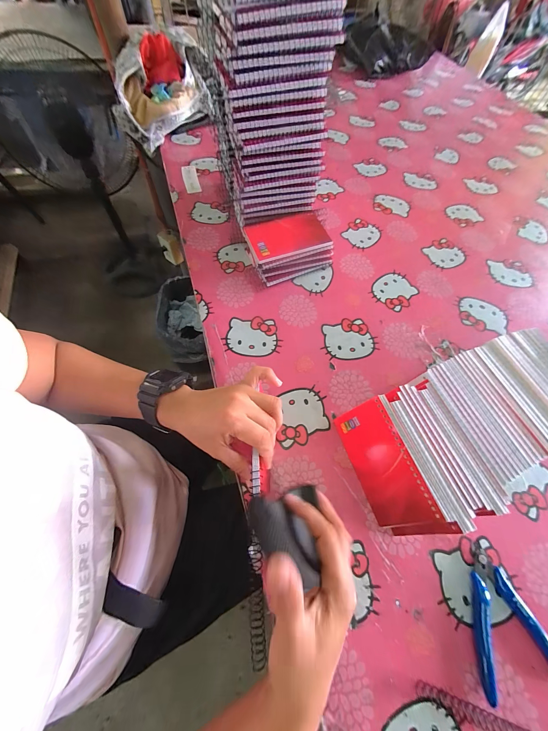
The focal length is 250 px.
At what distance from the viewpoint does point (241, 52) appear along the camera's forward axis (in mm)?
283

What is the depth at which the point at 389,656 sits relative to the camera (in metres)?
0.246

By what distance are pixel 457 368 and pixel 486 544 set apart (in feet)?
0.661

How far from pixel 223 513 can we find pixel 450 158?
39.25 inches

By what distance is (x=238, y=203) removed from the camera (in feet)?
1.422

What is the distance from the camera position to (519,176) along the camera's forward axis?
2.169ft

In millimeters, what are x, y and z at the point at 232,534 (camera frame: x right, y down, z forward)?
(-60, 248, 374)

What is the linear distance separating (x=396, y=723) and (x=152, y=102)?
1.124 metres

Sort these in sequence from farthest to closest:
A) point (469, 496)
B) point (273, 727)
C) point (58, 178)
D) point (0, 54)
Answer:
point (58, 178) → point (0, 54) → point (469, 496) → point (273, 727)

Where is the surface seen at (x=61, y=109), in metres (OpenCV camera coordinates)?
(-0.720, -0.869, 0.865)

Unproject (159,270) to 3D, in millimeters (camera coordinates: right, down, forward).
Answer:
(-687, -569, 1526)

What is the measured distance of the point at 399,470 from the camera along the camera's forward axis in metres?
0.271

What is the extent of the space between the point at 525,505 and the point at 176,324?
116.6cm

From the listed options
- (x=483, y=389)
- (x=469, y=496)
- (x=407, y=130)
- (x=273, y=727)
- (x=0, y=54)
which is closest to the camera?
(x=273, y=727)

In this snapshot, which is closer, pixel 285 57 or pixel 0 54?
pixel 285 57

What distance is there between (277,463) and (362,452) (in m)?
0.105

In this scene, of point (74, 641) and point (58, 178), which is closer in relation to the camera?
point (74, 641)

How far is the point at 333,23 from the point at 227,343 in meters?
0.395

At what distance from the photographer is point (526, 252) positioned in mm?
526

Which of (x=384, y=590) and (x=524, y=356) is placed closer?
(x=384, y=590)

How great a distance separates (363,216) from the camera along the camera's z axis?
546 millimetres

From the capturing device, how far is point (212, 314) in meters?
0.423

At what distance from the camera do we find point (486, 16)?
1230mm
